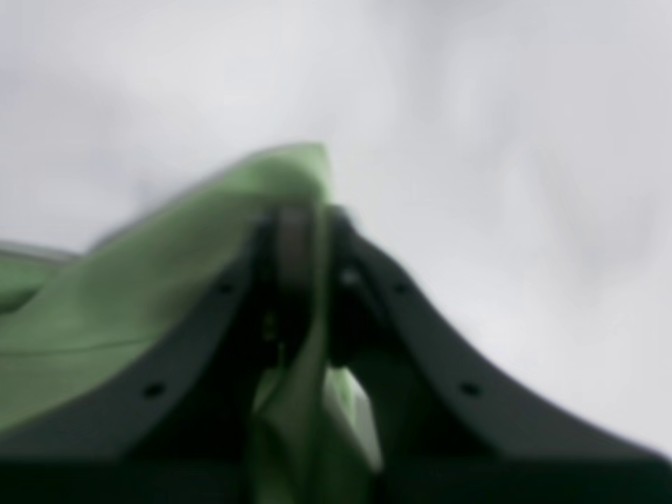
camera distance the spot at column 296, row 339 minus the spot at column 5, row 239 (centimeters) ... -3.4
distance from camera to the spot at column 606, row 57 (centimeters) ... 13.6
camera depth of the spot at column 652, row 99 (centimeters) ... 13.6
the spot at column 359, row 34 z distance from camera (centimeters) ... 13.4
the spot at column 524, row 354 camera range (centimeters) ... 13.9
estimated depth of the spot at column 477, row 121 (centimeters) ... 13.7
